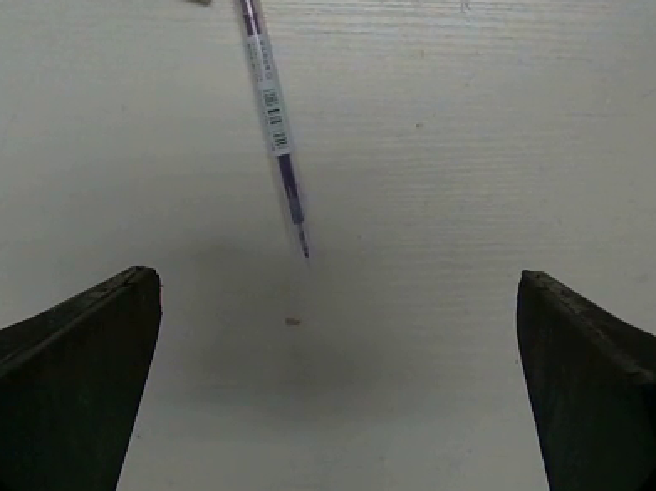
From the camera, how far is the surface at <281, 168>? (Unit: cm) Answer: 27.3 centimetres
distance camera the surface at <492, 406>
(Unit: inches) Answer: 12.1 inches
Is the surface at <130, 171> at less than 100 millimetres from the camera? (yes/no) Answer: No
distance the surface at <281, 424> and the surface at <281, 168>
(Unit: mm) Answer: 119 millimetres
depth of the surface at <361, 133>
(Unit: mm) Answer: 272 millimetres
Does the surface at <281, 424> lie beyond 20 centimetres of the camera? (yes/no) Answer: Yes
